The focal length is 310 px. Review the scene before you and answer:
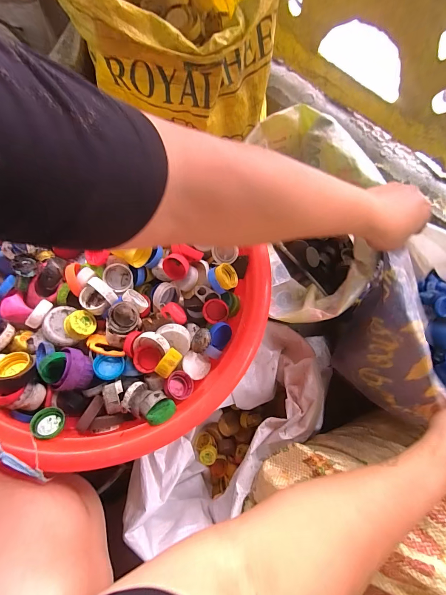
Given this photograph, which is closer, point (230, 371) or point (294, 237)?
point (294, 237)

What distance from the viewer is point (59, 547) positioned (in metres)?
0.25

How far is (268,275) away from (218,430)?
1.139ft

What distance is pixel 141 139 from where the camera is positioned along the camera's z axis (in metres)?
0.17

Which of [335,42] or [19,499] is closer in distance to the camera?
[19,499]

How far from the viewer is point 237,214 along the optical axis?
0.21 meters

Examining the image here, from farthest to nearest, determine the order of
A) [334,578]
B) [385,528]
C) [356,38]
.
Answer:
[356,38], [385,528], [334,578]

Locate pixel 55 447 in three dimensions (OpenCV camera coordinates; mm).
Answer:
(-161, 144, 289)

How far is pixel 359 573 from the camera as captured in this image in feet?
0.71

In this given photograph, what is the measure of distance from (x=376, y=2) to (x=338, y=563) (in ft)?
2.20

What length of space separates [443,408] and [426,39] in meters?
0.49

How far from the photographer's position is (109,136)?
151 mm

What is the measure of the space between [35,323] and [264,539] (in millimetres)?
295

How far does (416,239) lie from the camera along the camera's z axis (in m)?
0.42

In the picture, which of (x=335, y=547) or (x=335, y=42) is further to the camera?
(x=335, y=42)

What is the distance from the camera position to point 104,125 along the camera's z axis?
150 millimetres

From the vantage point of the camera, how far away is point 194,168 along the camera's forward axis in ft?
0.62

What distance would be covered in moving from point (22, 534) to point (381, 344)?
0.41 metres

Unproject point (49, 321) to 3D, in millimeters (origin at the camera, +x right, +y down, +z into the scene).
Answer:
(-186, 26, 326)

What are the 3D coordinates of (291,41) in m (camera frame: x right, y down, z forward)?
(0.126, -0.470, 0.575)

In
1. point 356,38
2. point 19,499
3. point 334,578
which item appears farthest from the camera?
point 356,38

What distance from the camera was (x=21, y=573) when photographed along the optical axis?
0.738 ft
